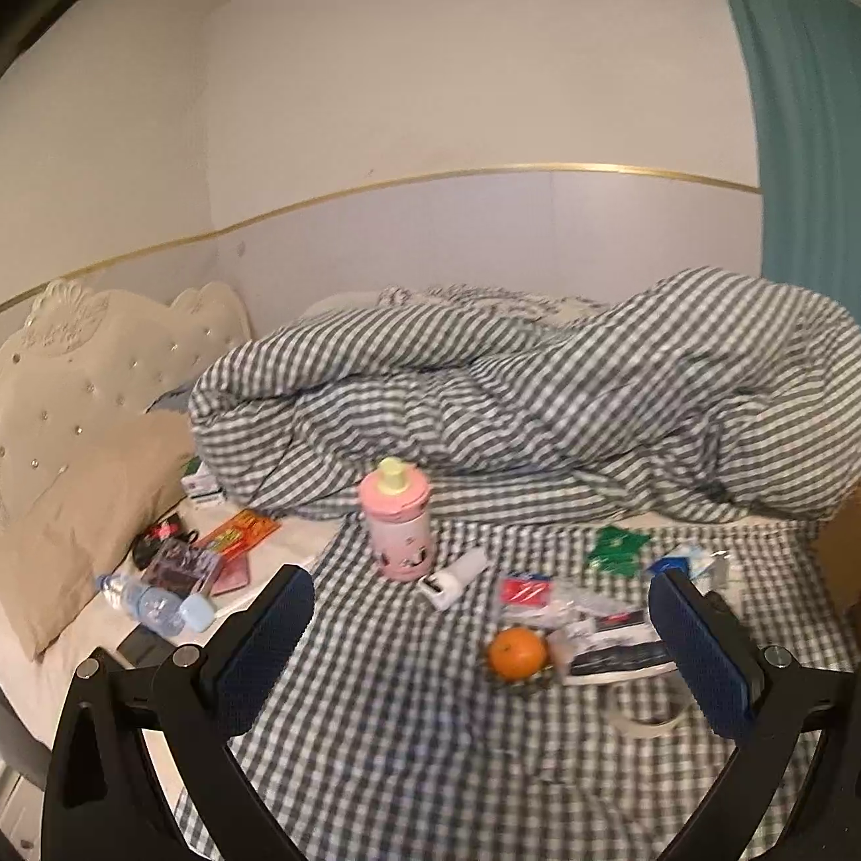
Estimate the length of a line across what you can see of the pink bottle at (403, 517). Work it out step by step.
Actual span ≈ 7.3 cm
Opposite edges: (369, 527), (428, 511)
Span in pixels = sqrt((428 - 369)^2 + (527 - 511)^2) = 61 px
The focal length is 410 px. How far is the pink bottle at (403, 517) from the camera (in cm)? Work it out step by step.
Distance from the camera = focal length * actual span / span in pixels = 410 * 7.3 / 61 = 49.1 cm
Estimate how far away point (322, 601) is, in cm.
45.5
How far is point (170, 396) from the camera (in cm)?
100.9
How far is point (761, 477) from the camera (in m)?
0.465
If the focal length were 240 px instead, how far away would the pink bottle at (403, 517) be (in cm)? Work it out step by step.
Distance from the camera = focal length * actual span / span in pixels = 240 * 7.3 / 61 = 28.7 cm
